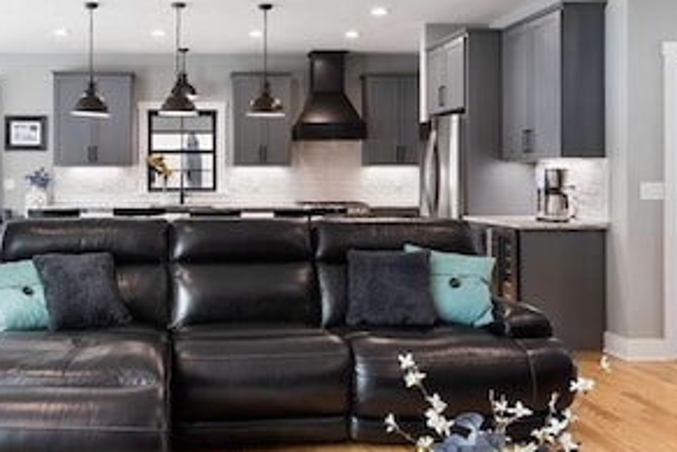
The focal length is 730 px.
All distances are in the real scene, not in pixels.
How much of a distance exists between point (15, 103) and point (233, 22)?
3.09 m

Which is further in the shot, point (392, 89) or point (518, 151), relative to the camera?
point (392, 89)

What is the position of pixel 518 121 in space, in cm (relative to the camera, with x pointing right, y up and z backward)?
(143, 88, -630)

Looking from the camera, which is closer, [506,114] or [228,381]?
[228,381]

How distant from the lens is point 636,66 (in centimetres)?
537

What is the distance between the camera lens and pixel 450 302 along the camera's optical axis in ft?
13.0

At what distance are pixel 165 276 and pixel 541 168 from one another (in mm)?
3802

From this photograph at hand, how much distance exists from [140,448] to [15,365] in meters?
0.60

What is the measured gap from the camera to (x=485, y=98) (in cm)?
667

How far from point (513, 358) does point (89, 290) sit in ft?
6.63

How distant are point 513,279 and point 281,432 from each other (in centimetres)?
269

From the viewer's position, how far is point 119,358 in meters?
2.82

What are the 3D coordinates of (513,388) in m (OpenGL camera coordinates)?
(0.75, -0.71, -3.48)

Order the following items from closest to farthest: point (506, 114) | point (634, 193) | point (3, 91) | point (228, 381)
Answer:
point (228, 381) → point (634, 193) → point (506, 114) → point (3, 91)

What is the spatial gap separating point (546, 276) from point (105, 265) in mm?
3214

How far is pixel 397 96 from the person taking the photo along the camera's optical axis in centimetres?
868

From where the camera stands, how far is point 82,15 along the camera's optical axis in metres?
6.29

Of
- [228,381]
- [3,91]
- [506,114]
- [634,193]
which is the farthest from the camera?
[3,91]

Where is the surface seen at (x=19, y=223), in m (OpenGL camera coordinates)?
(-1.73, 0.01, -3.73)

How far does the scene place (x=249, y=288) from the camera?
3.90 m

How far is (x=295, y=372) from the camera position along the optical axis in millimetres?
3310

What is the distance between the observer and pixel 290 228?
416 cm
